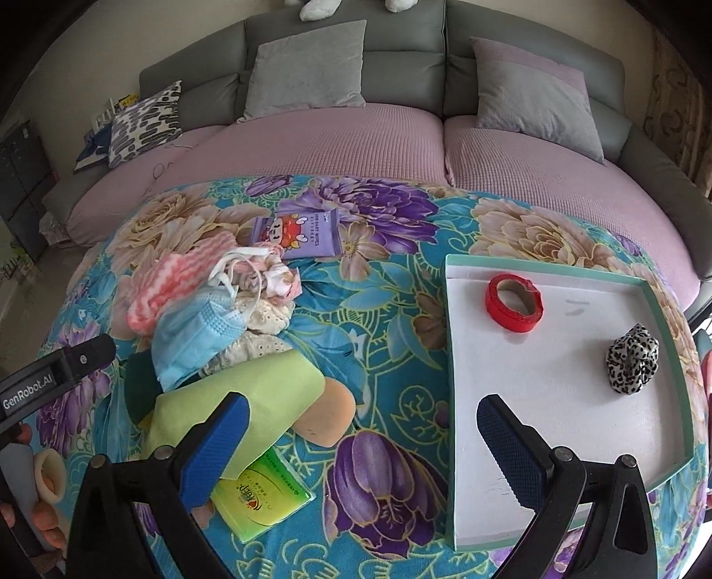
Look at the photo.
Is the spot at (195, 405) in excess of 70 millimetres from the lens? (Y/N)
Y
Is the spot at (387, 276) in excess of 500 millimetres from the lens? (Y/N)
N
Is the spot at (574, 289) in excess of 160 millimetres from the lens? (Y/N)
Y
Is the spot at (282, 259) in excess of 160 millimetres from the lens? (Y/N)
Y
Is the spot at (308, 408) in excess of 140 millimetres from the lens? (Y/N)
Y
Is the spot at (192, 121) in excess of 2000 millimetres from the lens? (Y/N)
N
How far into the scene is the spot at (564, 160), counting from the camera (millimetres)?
433 millimetres
